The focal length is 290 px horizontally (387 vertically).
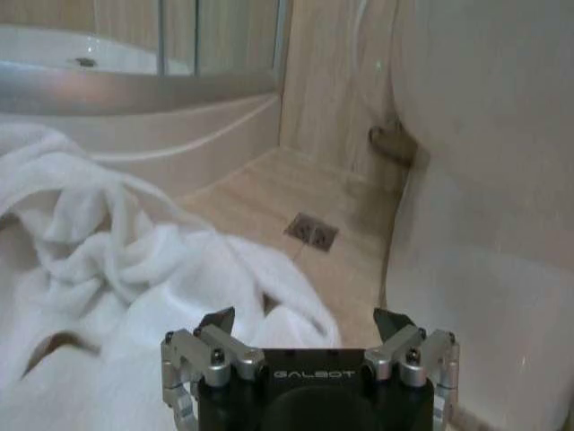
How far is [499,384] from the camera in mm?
350

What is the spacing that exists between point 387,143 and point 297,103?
30.7 centimetres

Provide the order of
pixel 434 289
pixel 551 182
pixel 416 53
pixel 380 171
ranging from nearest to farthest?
pixel 551 182 < pixel 416 53 < pixel 434 289 < pixel 380 171

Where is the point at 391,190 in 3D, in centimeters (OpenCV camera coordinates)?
(32.6, -6.8, 93.2)

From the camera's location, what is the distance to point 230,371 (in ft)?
0.420

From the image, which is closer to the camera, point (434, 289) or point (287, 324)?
point (287, 324)

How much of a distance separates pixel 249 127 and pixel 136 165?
376 millimetres

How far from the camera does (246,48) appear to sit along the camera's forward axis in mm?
901

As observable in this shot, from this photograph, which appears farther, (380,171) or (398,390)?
(380,171)

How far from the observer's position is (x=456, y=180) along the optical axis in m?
0.318

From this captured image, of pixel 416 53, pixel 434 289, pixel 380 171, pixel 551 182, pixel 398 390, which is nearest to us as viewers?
pixel 398 390

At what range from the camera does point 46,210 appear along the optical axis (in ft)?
1.237

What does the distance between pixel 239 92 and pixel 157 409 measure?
67.4 centimetres

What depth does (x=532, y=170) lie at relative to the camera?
25.2 cm

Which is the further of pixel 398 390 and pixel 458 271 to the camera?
pixel 458 271

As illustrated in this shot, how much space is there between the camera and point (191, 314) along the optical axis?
0.328 meters

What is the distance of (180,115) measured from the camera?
62.3 cm

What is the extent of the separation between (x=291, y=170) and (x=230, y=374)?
805 mm

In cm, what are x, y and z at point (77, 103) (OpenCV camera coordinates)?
(-36.6, -14.9, 49.6)

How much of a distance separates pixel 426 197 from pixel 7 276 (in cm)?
52.9

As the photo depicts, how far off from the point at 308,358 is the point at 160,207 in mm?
417

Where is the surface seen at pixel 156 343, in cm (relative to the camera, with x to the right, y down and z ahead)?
(-14.1, 9.8, 30.4)

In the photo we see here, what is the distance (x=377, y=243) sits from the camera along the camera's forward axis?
27.17 inches
